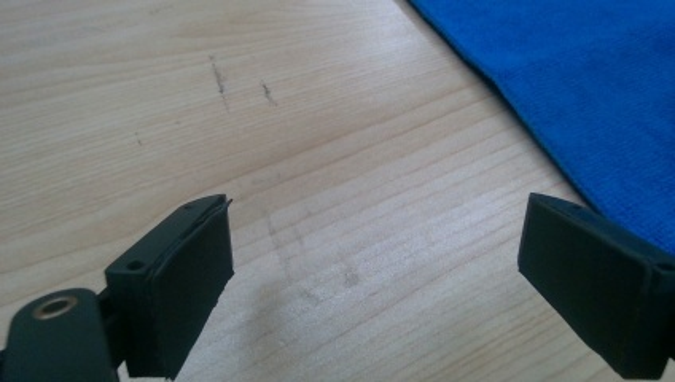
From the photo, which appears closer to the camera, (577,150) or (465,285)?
(465,285)

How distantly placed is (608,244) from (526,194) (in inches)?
3.20

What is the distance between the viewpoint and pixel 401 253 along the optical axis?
0.13 metres

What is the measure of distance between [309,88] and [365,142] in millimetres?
43

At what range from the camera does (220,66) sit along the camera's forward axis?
0.598 ft

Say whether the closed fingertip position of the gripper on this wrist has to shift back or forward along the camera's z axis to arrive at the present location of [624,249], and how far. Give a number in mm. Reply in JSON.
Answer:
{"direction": "back", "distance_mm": 48}

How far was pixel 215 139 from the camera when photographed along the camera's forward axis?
0.520 ft

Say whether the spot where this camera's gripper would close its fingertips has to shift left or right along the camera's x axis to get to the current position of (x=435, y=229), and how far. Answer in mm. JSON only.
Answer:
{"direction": "right", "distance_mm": 29}

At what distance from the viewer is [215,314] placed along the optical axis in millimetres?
121

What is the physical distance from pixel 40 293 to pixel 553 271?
0.17 m

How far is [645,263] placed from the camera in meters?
0.06

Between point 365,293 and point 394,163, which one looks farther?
point 394,163

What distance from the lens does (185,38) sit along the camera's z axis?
193 mm

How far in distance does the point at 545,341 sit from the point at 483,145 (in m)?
0.08

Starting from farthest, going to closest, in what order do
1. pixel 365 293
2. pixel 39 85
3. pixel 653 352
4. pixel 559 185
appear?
pixel 39 85 > pixel 559 185 > pixel 365 293 > pixel 653 352

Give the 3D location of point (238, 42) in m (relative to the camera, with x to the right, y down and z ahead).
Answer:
(-0.056, -0.083, 0.192)

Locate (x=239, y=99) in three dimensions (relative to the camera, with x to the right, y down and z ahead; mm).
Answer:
(-49, -45, 171)

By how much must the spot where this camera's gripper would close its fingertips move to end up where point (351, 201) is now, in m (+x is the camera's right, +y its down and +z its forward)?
(-0.004, -0.003, 0.030)

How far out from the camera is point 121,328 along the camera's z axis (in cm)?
6.1

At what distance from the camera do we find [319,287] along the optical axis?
0.413 ft

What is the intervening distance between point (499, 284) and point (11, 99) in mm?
239

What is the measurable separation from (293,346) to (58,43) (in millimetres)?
208

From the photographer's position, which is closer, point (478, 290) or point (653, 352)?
point (653, 352)

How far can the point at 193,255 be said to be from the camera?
0.242 ft

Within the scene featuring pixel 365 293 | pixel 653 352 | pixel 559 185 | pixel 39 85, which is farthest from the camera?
pixel 39 85

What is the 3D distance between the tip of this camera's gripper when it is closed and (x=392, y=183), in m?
0.04

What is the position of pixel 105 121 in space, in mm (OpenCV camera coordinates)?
(-111, -33, 163)
